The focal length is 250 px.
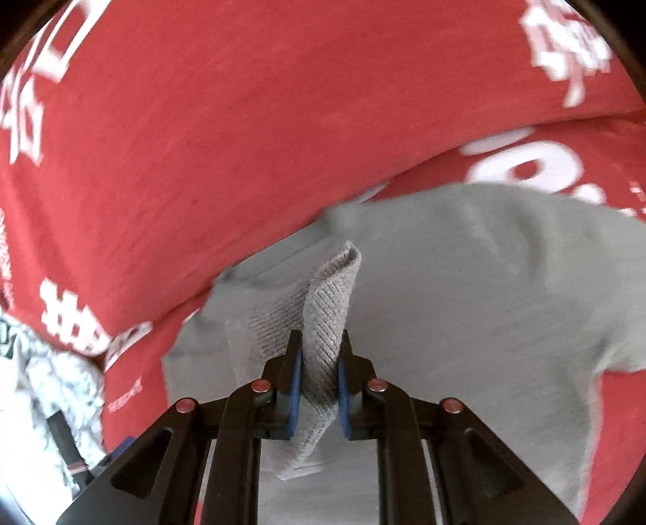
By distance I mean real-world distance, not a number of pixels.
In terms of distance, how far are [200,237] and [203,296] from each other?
14.4 centimetres

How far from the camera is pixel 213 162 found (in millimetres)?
150

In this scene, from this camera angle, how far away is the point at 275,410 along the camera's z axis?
7.0cm

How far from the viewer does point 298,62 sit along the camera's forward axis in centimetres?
10.5

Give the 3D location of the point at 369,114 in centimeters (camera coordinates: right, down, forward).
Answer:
(3.4, -10.4, 13.7)

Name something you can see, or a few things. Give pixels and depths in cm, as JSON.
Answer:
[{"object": "garment", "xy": [327, 319], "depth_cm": 11.6}]

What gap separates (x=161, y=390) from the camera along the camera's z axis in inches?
13.18

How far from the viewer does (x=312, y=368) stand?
0.354 feet

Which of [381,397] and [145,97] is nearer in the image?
[381,397]

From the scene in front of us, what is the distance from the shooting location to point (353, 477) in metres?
0.135

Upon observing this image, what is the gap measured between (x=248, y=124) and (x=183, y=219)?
10.0 cm

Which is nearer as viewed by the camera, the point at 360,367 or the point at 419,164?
the point at 360,367

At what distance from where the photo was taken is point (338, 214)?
8.51 inches

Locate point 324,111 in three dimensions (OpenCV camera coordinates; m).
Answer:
(0.004, -0.102, 0.132)

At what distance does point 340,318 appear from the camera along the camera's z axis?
0.117m

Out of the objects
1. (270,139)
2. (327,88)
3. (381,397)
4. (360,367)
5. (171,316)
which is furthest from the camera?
(171,316)

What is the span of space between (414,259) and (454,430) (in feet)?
0.463

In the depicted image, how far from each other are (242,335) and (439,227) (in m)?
0.167
